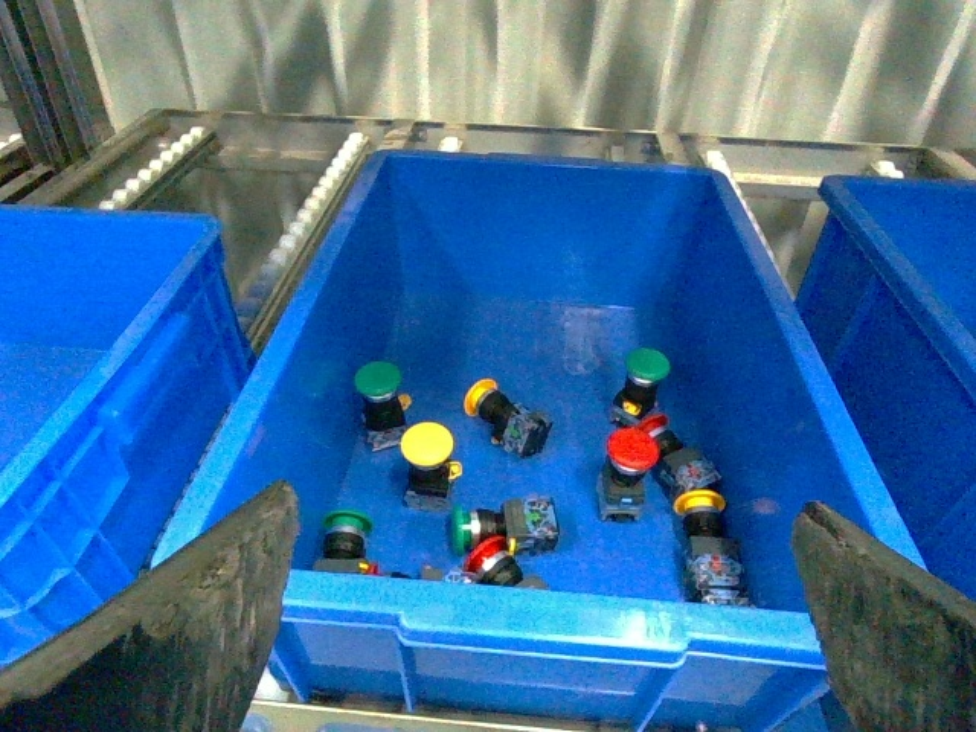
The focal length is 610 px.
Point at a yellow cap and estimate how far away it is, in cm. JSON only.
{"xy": [424, 446], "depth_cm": 44.8}
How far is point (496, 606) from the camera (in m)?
0.263
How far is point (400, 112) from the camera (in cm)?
101.0
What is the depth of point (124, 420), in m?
0.378
